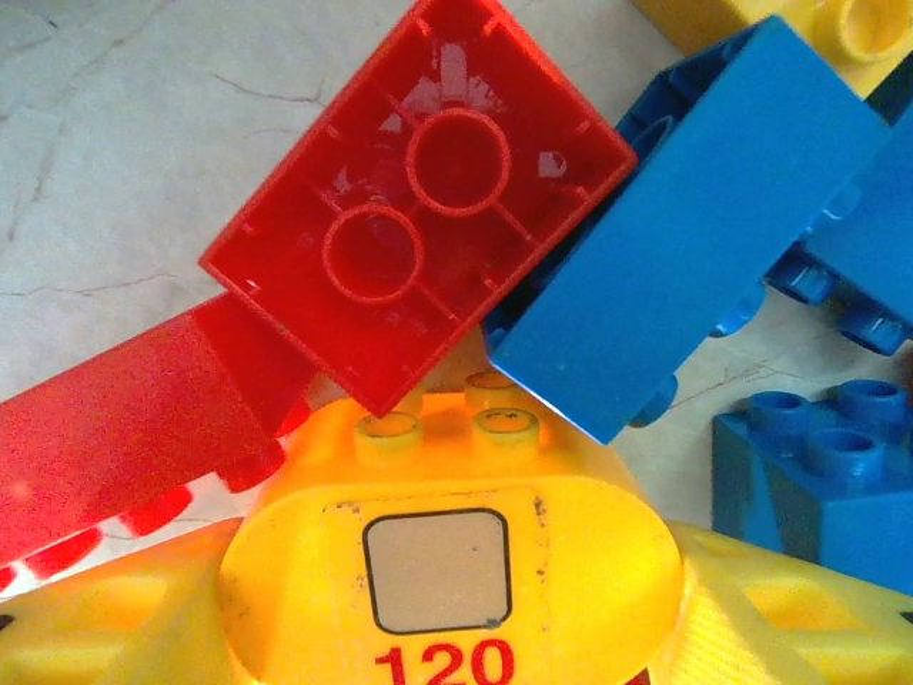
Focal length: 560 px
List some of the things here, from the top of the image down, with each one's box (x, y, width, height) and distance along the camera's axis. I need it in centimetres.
red toy brick: [201, 0, 435, 414], 7.1 cm
blue toy brick: [485, 17, 404, 425], 6.2 cm
blue toy brick: [769, 107, 144, 248], 8.1 cm
red toy brick: [0, 294, 315, 270], 6.8 cm
blue toy brick: [713, 381, 200, 213], 7.8 cm
red toy brick: [118, 485, 75, 52], 7.5 cm
red toy brick: [23, 528, 80, 53], 7.8 cm

